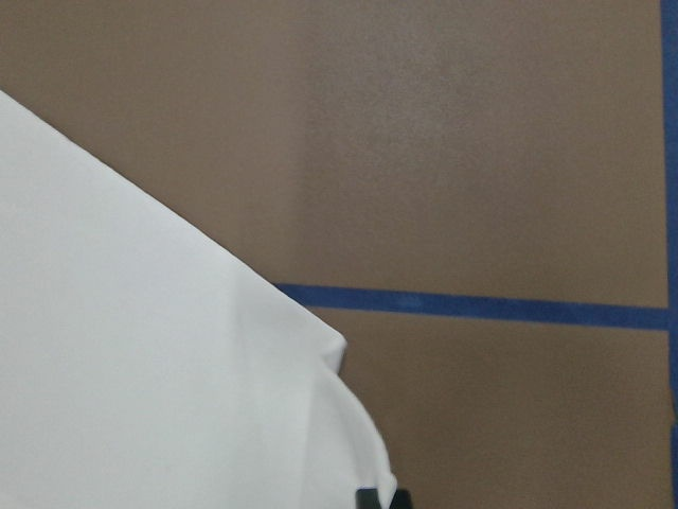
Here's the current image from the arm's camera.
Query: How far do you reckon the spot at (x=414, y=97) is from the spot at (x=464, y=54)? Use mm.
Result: 33
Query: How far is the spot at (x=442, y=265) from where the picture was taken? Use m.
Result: 0.228
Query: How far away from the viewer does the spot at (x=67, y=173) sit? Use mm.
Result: 247
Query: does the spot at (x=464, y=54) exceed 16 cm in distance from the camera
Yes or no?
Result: Yes
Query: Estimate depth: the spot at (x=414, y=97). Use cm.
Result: 24.1
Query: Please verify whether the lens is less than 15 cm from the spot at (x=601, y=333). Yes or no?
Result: No
